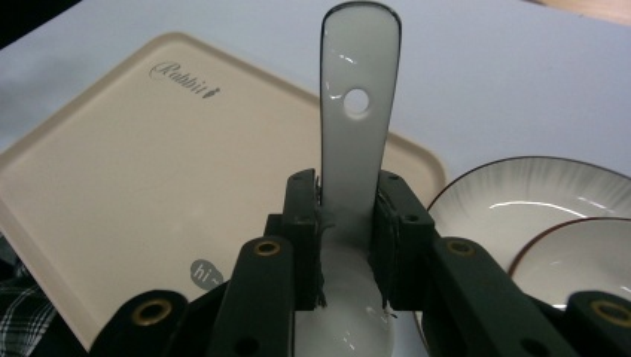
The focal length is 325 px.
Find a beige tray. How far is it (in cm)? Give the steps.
Position in the image: (150, 170)
Endpoints: (35, 276), (287, 83)
Size in pixels = √((287 - 35)² + (276 - 83)²) = 317 px
Physical size ≈ 27.2 cm
Depth = focal length × physical size / size in pixels = 325 × 27.2 / 317 = 27.9 cm
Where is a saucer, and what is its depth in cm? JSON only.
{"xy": [523, 195], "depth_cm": 23.2}
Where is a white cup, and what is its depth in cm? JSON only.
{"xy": [581, 258], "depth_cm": 16.1}
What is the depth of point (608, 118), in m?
0.265
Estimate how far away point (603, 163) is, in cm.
24.7
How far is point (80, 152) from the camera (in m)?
0.327
